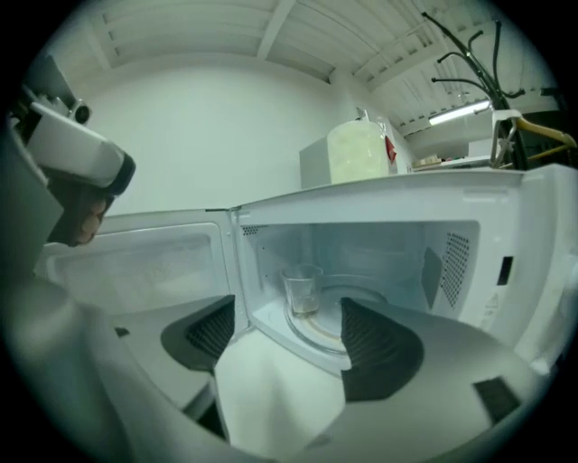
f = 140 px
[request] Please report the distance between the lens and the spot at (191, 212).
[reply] 173mm
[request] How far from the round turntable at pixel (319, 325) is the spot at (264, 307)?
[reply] 121mm
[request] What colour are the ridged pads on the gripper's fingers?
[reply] Black or dark grey.
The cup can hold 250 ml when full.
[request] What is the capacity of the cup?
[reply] The cup's capacity is 250 ml.
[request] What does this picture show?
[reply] A gripper with dark ridged fingertips is in front of an open white microwave that has a clear cup inside, in a room with white walls.
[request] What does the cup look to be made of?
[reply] It looks to be made of clear glass or plastic.
